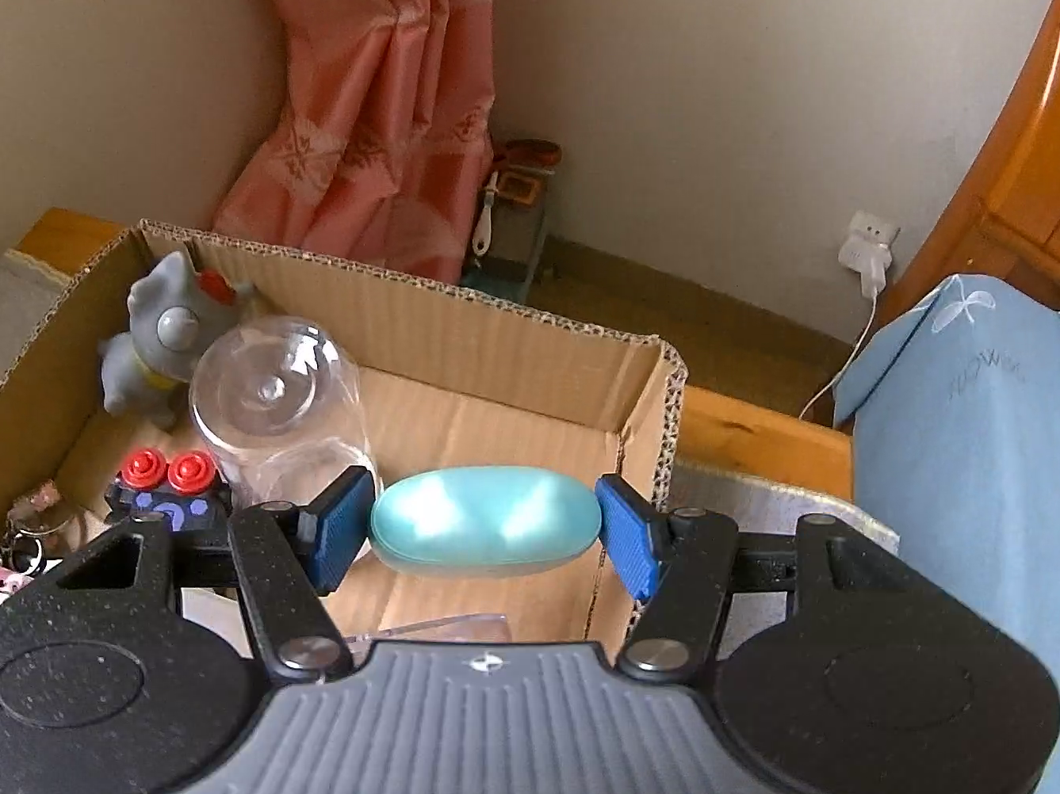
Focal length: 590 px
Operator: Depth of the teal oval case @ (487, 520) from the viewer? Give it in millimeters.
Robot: about 117 millimeters
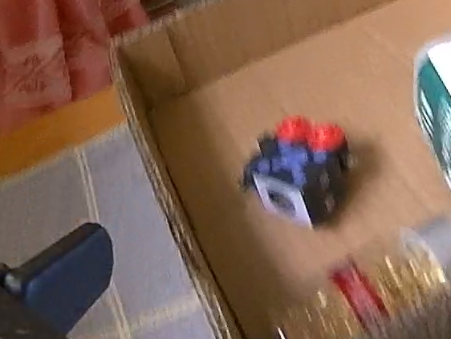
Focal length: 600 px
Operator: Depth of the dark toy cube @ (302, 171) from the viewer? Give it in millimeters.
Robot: about 294 millimeters
